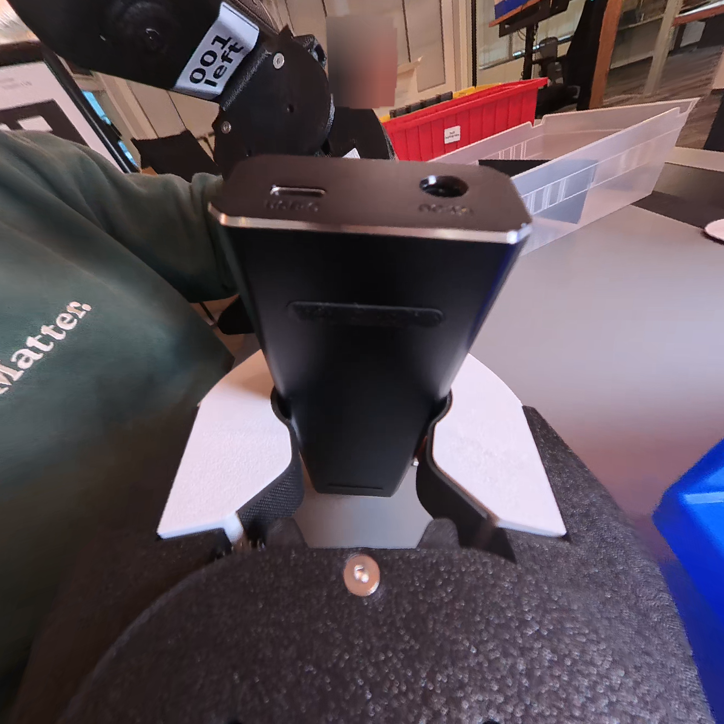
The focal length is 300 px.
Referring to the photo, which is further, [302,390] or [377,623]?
[302,390]

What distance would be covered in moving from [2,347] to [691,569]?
1.270ft

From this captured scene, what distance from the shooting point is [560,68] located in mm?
2914

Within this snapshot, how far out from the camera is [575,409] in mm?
216

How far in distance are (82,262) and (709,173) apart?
780mm

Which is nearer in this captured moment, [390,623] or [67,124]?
[390,623]

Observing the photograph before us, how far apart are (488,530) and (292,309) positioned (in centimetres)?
5.9

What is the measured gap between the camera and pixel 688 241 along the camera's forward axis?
327 mm

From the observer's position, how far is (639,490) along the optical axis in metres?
0.17

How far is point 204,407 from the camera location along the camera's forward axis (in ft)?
0.29

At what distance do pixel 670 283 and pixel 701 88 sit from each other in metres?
5.94

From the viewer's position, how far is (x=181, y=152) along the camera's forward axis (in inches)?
43.43

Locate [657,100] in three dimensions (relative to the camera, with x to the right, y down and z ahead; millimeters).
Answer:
(3697, -3273, 3796)

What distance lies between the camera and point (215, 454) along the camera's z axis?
75mm

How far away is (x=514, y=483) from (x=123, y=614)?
76 millimetres

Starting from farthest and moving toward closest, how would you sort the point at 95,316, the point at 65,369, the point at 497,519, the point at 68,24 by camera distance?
the point at 95,316 > the point at 65,369 > the point at 68,24 > the point at 497,519

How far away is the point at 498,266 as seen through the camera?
0.05 m

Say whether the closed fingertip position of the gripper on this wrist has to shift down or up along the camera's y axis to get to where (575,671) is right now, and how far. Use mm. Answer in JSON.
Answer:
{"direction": "down", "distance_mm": 49}

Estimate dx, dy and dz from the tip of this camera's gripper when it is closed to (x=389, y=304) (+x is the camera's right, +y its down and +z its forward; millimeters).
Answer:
(6, -2, -89)

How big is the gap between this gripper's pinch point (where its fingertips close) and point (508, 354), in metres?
0.18

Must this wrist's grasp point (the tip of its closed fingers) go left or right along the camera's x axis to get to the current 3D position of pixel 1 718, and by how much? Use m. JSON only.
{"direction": "left", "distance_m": 0.191}

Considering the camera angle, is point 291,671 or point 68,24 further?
point 68,24

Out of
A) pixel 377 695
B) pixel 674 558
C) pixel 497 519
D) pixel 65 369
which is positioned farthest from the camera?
pixel 65 369

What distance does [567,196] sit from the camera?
0.36m

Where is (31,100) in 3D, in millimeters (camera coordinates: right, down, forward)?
(-566, -448, 520)

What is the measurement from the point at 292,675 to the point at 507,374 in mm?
254

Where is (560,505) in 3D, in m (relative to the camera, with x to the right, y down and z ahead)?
(0.042, 0.030, 0.064)
